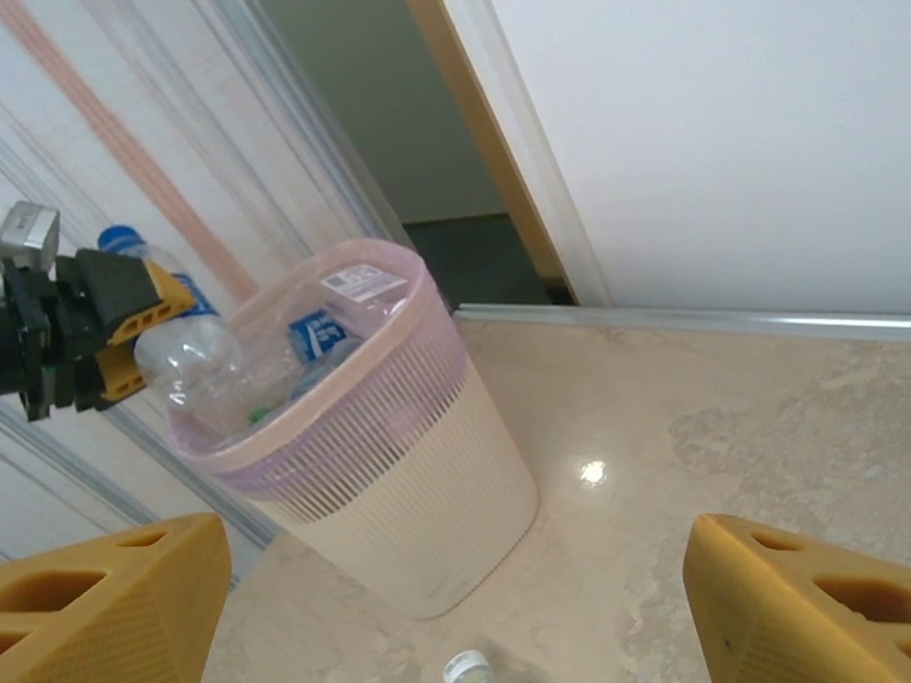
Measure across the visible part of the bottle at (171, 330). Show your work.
True span ≈ 5.9 cm
Edges: (136, 357), (209, 303)
Span in pixels = √((209 - 136)² + (357 - 303)²) = 91 px
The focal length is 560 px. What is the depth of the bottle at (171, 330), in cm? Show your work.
Distance from the camera = focal length × true span / span in pixels = 560 × 5.9 / 91 = 36.3 cm
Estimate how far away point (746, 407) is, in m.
0.569
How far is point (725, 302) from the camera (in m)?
0.755
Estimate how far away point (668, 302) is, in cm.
81.5
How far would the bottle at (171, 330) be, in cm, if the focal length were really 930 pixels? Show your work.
Distance from the camera = focal length × true span / span in pixels = 930 × 5.9 / 91 = 60.3 cm
